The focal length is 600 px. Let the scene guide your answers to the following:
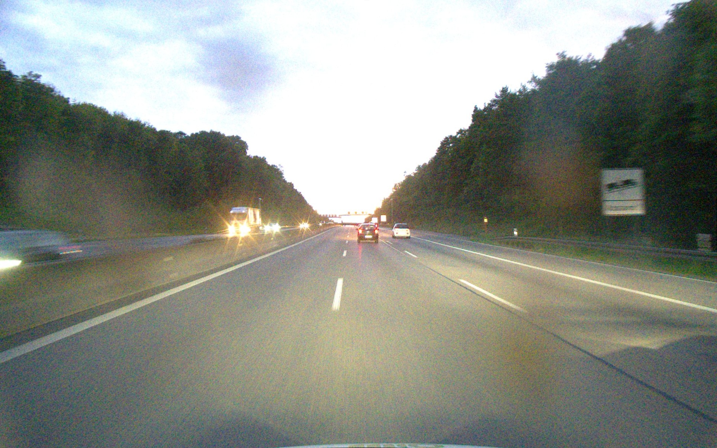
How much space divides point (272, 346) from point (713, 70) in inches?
1210

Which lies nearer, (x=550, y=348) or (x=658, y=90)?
(x=550, y=348)

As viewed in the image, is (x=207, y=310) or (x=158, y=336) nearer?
(x=158, y=336)

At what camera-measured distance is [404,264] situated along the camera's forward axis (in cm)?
2329

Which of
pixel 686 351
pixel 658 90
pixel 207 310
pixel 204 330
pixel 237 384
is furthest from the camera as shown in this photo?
pixel 658 90

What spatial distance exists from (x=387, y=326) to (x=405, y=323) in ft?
1.24

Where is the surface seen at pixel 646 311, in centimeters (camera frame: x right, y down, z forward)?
(520, 159, 1110)

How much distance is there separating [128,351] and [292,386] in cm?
259

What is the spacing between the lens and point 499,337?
328 inches

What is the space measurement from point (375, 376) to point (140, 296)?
7799 millimetres

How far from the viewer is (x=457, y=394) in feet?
18.0

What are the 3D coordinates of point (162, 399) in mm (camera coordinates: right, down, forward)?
(-1763, 1493, 5264)

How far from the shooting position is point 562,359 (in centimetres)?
699

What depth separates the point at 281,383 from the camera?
5801mm

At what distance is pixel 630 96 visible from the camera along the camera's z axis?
44812 mm

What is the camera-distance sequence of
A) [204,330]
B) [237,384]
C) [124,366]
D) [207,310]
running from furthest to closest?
1. [207,310]
2. [204,330]
3. [124,366]
4. [237,384]

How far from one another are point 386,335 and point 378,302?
3.26 meters

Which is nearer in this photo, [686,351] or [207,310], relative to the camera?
[686,351]

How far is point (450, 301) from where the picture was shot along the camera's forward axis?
12.2 m

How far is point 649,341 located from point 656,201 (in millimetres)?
44125

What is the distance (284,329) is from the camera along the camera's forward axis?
8675mm

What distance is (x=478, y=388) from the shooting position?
571cm

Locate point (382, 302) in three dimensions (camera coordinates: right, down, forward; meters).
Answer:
(0.35, 1.52, 11.67)
